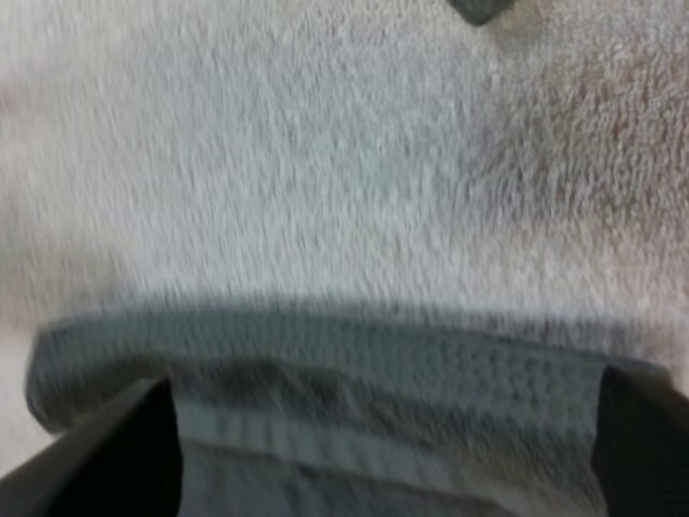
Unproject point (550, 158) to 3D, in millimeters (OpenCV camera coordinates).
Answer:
(65, -36, 216)

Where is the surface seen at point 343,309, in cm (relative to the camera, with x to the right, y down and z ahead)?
(-0.3, 1.7, 26.8)

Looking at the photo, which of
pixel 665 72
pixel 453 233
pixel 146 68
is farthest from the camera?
pixel 146 68

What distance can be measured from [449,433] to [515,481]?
0.028m

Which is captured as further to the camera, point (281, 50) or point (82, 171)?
point (82, 171)

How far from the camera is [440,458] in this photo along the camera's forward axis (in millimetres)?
245

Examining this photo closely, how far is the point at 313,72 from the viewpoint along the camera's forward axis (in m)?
0.260

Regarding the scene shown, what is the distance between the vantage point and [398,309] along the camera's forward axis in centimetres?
25.4

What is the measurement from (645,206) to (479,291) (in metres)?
0.061

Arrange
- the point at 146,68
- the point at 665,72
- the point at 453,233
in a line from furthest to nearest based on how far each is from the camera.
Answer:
the point at 146,68 > the point at 453,233 > the point at 665,72

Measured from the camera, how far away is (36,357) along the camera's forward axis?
34.3 centimetres

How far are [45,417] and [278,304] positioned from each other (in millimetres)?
148

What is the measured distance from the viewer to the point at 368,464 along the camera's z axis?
26.4cm

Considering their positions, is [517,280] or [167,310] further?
[167,310]

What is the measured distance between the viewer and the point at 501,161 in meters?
0.225

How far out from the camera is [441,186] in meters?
0.238

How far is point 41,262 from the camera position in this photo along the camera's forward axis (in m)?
0.373

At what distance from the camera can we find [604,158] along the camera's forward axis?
20.7 cm

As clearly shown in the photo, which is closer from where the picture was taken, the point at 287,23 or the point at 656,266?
the point at 656,266

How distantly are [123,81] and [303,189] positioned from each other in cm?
11.6

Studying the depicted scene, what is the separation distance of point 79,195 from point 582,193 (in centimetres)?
25.7

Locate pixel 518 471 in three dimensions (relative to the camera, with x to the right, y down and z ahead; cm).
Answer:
(5.8, 7.1, 23.0)

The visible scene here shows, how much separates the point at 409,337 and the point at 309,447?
0.070m
